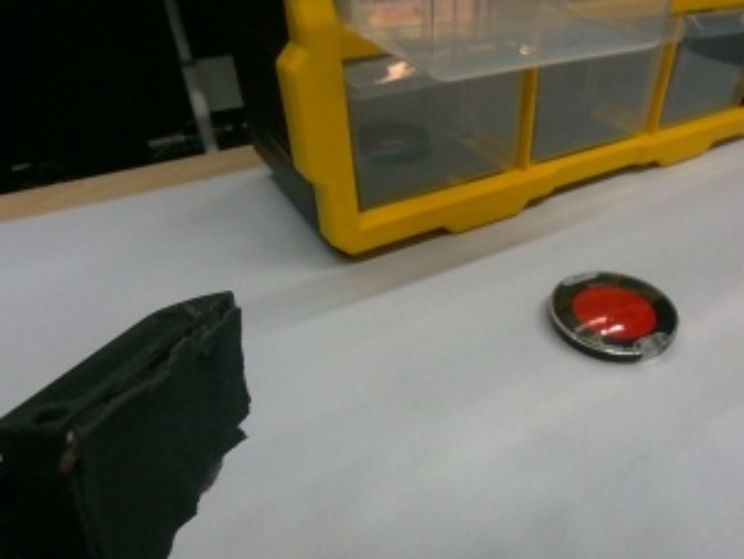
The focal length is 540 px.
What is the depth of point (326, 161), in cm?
25.7
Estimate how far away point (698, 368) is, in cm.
24.4
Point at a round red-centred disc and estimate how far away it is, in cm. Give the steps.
Position in the image: (614, 313)
Edges: (552, 296), (673, 336)
Size in pixels = √((673 − 552)² + (336 − 296)²) = 127 px
Physical size ≈ 6.0 cm
Depth = focal length × physical size ÷ size in pixels = 540 × 6.0 ÷ 127 = 25.5 cm
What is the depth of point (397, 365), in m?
0.242
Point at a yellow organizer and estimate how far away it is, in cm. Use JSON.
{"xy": [523, 94], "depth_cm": 31.6}
